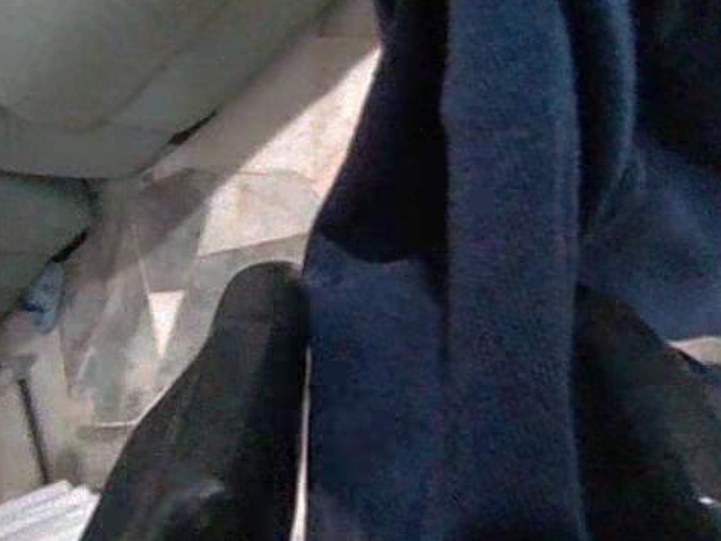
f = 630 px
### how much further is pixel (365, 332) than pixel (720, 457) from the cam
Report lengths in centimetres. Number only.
3.4

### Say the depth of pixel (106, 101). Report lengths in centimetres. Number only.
87.8

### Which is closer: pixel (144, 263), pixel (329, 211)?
pixel (329, 211)

